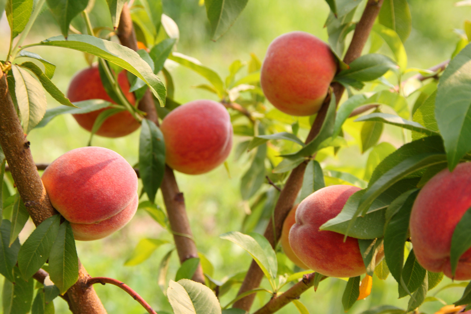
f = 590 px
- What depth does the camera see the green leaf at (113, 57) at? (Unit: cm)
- 43.2 cm
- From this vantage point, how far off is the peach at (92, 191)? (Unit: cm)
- 46.0 cm
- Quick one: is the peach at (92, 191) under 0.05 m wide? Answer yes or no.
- no
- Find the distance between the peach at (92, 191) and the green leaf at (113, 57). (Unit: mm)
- 105 mm
